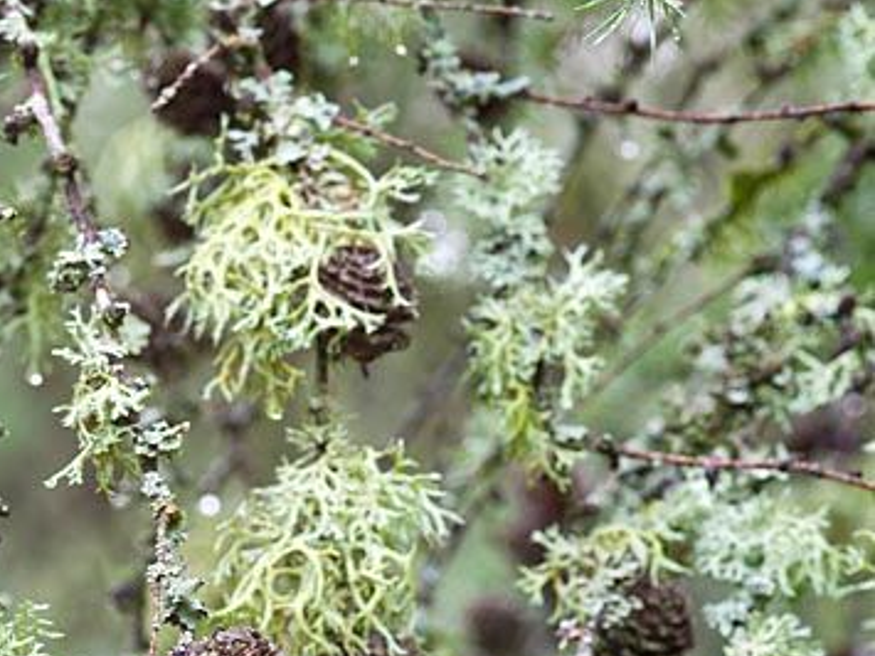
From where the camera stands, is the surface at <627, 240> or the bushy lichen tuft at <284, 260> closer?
The bushy lichen tuft at <284, 260>.
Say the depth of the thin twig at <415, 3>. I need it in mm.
Roughly 656 millimeters.
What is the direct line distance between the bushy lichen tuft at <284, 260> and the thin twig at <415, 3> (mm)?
Roughly 78 millimeters.
